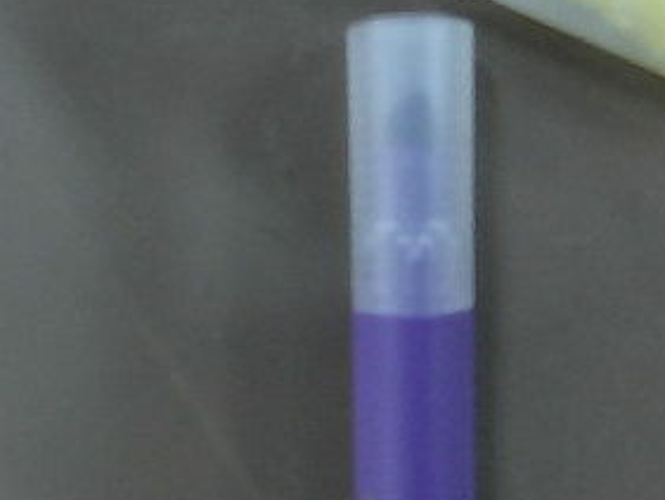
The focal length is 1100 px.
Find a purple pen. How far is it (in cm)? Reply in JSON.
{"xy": [408, 60], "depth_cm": 13.1}
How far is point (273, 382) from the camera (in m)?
0.147
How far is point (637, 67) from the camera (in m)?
0.144
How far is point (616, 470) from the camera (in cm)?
15.1
